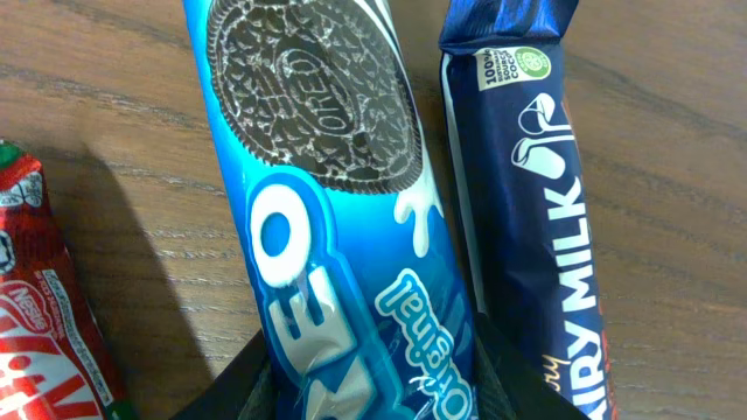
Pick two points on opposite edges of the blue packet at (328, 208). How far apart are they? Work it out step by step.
True size ~ 3.9 cm
Opposite edges: (237, 229), (434, 184)
Size in the image = sqrt((434 - 237)**2 + (229 - 184)**2) = 202 px
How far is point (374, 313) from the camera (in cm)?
6.6
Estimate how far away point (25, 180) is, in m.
0.079
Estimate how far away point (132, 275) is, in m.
0.096
